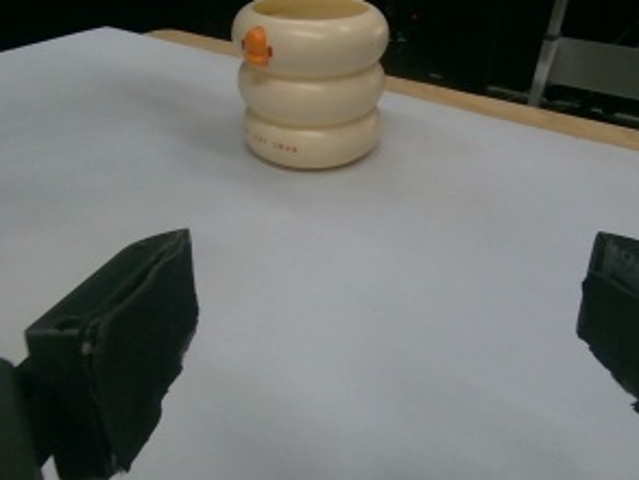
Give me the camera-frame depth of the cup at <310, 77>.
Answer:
The cup at <310, 77> has a depth from the camera of 290 millimetres.
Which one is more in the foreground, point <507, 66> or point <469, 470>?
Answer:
Looking at point <507, 66> and point <469, 470>, the camera sits closer to point <469, 470>.
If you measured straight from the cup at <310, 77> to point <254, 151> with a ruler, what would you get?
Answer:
The 3D distance between the cup at <310, 77> and point <254, 151> comes to 87 millimetres.
